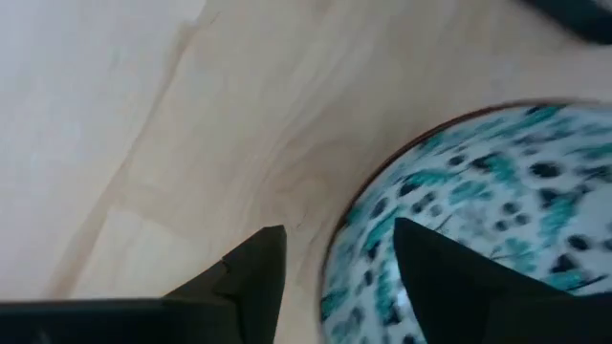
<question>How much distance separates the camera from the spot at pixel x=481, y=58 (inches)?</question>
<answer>Its depth is about 5.0in.</answer>
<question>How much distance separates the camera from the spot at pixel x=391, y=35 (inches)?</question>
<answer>Its depth is about 5.0in.</answer>
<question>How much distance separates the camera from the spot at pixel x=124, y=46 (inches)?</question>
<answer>Its depth is about 5.2in.</answer>
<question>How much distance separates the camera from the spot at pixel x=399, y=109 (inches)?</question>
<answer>Its depth is about 5.2in.</answer>
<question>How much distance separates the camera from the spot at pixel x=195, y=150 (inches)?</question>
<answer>Its depth is about 5.5in.</answer>
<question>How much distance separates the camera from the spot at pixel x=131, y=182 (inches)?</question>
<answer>Its depth is about 5.7in.</answer>
